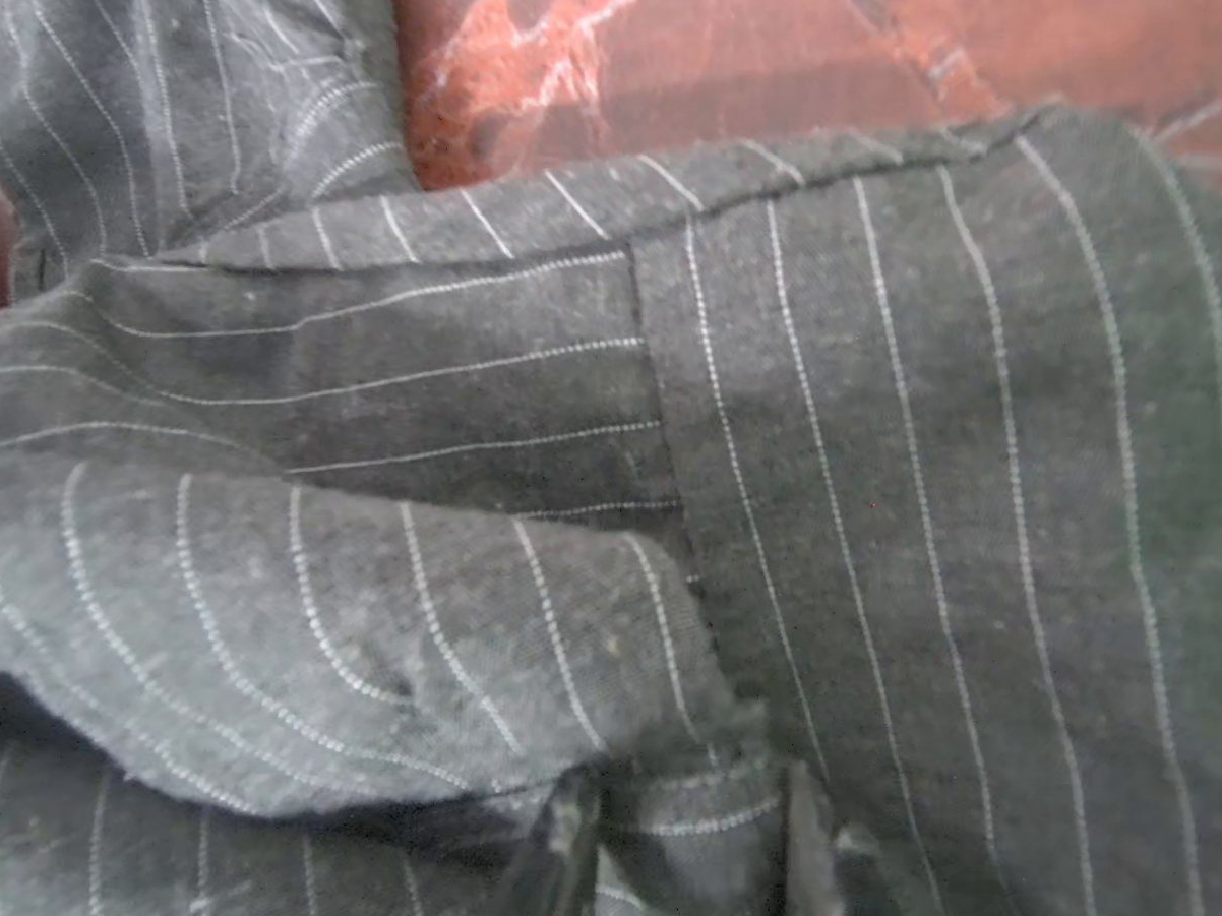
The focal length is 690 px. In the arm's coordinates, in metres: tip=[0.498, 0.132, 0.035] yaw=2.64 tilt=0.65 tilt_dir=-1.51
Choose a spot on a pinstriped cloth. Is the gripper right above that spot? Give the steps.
Pinstriped cloth: at (890, 480)
Spot straight below the gripper: (672, 799)
Offset right in the image ~ 0.029 m
Offset up in the image ~ 0.040 m
Image right, in the arm's axes = (cos(yaw), sin(yaw)) = (cos(2.64), sin(2.64)) = (-0.877, 0.481)
Image up, in the arm's axes = (-sin(yaw), cos(yaw)) = (-0.481, -0.877)
Move = offset right * image right + offset up * image up = 0.029 * (-0.877, 0.481) + 0.040 * (-0.481, -0.877) = (-0.045, -0.021) m
Target = tip + move = (0.498, 0.132) + (-0.045, -0.021) = (0.453, 0.111) m
Length of the move = sqrt((-0.045)**2 + (-0.021)**2) = 0.050 m
Lined up (within 0.02 m)? 0.050 >= 0.02, so no
